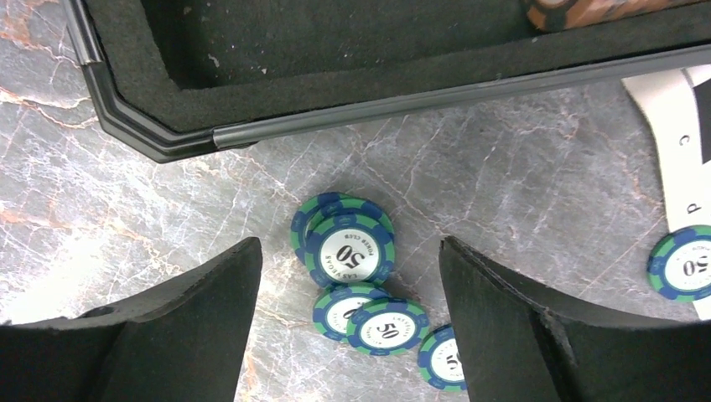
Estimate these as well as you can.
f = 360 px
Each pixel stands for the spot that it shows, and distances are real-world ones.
* **spatial distance point x=480, y=23 to point x=515, y=152:** 6.7 centimetres.
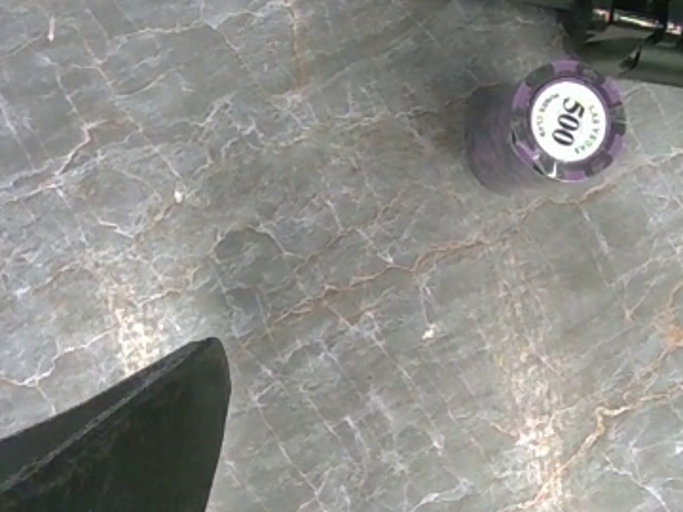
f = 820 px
* **spatial distance point x=429, y=207 to point x=186, y=59:** 10.5 centimetres.
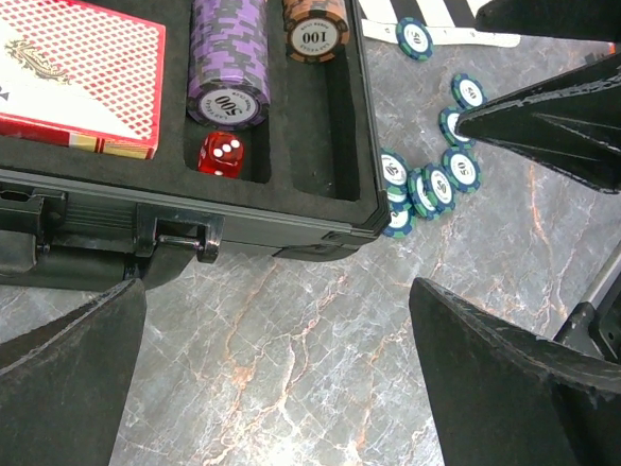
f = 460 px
* **spatial distance point x=277, y=345 to point x=93, y=389:** 15.8 centimetres.
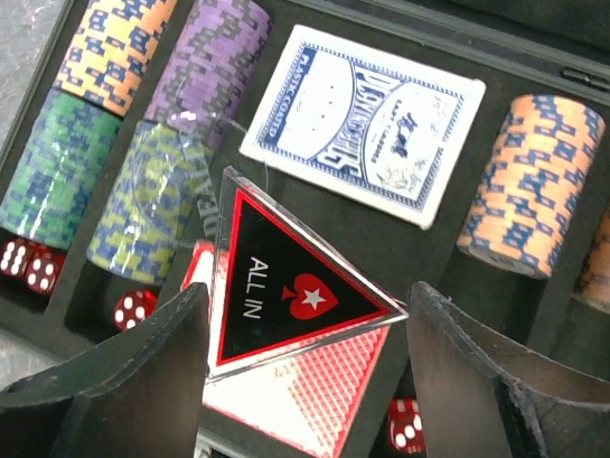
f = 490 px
* **spatial distance point x=11, y=358 to point x=498, y=105:** 32.0 centimetres.
